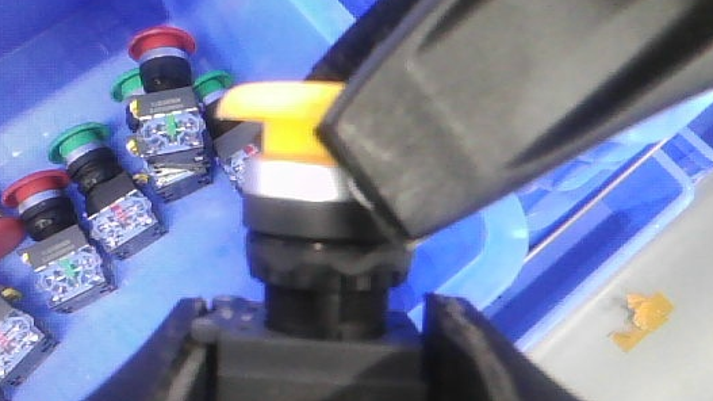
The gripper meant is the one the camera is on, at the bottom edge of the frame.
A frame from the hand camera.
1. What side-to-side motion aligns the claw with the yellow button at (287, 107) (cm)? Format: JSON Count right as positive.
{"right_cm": -0.4}
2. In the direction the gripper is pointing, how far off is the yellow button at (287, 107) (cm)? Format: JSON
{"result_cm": 0.6}
